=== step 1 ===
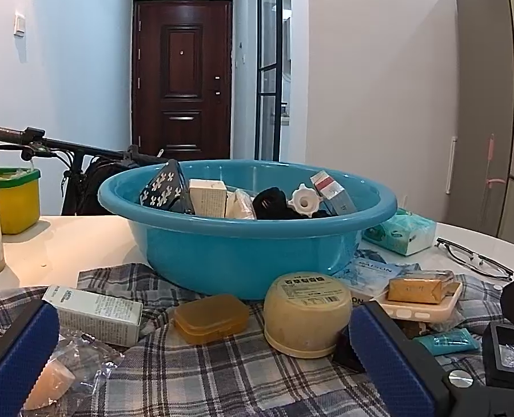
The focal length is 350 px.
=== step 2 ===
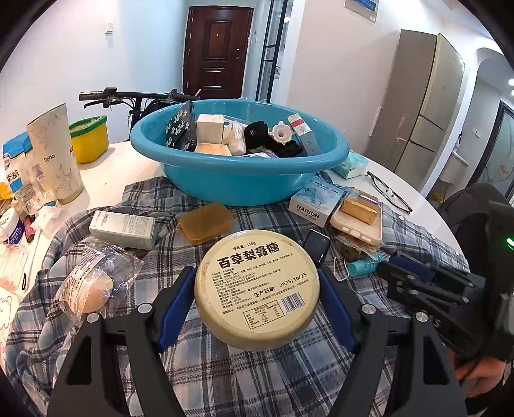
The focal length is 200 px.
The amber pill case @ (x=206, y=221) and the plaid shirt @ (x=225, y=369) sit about 16.1 centimetres from each other.
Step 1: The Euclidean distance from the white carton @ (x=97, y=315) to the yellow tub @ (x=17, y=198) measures 32.2 centimetres.
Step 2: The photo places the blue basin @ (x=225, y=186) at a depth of 22.4 centimetres.
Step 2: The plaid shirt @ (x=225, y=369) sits 13.0 centimetres from the camera.
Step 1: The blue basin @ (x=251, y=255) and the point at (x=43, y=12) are 165.9 centimetres apart.
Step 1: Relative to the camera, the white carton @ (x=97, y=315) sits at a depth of 23.4 centimetres.
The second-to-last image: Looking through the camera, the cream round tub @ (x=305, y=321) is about 25.1 centimetres away.
